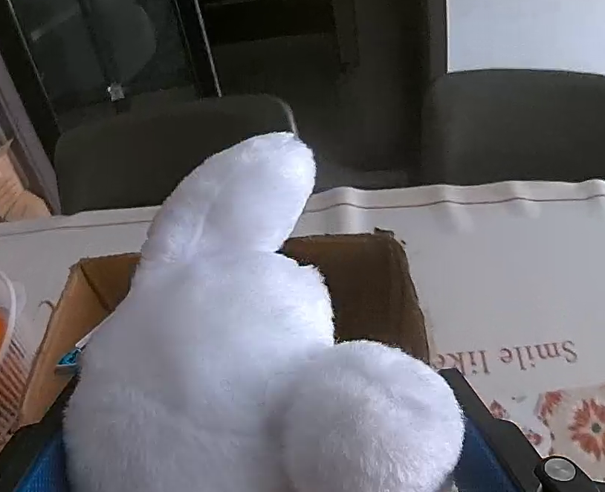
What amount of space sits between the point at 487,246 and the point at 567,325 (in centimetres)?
13.1

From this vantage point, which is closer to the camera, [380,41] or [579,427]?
[579,427]

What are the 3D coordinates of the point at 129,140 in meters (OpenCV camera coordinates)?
(-0.236, -0.146, 0.587)

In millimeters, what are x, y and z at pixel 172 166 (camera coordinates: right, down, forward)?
(-175, -108, 596)

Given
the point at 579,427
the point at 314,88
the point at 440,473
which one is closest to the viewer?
the point at 440,473

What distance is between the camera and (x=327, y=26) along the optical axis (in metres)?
2.945

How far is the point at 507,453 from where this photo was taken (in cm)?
7.7

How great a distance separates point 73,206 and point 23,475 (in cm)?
64.5

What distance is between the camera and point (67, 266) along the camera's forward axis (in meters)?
0.548

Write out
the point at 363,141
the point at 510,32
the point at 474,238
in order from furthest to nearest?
the point at 363,141 > the point at 510,32 > the point at 474,238

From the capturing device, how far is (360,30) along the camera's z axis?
143.7 centimetres

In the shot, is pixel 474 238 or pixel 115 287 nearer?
pixel 115 287

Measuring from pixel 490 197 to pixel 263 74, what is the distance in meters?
2.440

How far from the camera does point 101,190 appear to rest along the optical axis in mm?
619

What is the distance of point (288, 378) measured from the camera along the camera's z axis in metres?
0.083

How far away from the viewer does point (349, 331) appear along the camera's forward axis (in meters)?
0.359

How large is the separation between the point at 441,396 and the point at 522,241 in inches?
18.12

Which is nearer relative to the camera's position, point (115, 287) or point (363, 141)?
point (115, 287)

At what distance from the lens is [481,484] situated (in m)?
0.079

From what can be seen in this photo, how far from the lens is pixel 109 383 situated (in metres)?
0.083

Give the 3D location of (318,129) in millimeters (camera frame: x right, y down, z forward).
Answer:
(80, -551, 2129)

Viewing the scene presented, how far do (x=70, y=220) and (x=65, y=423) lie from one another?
2.027ft

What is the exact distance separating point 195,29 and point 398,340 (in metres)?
1.315
